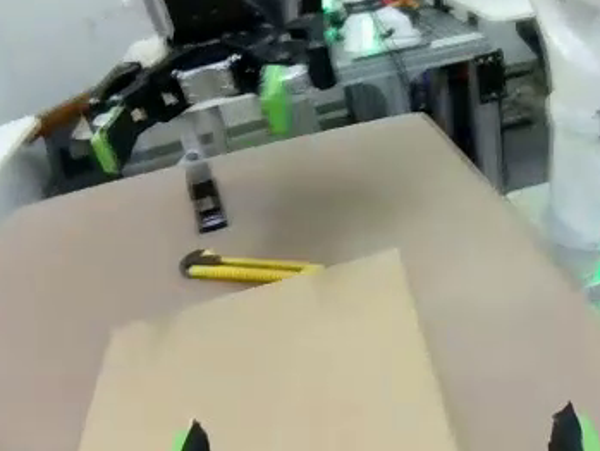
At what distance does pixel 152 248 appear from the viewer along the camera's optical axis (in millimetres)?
636

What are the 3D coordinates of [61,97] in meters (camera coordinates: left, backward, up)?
(1.244, -3.035, 0.667)

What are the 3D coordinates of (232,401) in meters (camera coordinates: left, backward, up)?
(0.033, -0.291, -0.085)

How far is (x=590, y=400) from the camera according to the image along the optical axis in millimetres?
354

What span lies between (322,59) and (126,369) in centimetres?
20.3

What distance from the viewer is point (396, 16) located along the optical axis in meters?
1.660

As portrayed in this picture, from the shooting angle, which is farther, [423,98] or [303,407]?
[423,98]

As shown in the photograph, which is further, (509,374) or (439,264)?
(439,264)

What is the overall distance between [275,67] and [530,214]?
1.812 ft

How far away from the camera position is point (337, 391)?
0.915ft

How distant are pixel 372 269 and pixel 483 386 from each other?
4.71 inches

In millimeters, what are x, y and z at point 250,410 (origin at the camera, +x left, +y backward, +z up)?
(24, -284, -87)

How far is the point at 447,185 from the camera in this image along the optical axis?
2.052 ft

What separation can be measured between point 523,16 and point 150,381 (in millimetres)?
1614

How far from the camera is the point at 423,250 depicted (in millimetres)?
536

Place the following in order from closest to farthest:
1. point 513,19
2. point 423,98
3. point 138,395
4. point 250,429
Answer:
point 250,429
point 138,395
point 513,19
point 423,98

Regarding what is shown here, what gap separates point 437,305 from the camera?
46.8cm

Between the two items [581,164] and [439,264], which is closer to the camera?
[439,264]

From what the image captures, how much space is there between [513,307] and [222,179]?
0.409 m

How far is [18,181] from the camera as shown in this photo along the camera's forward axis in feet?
8.244

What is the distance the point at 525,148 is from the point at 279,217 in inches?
83.19

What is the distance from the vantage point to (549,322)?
42.5 centimetres

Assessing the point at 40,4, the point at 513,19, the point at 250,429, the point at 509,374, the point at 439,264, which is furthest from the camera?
the point at 40,4
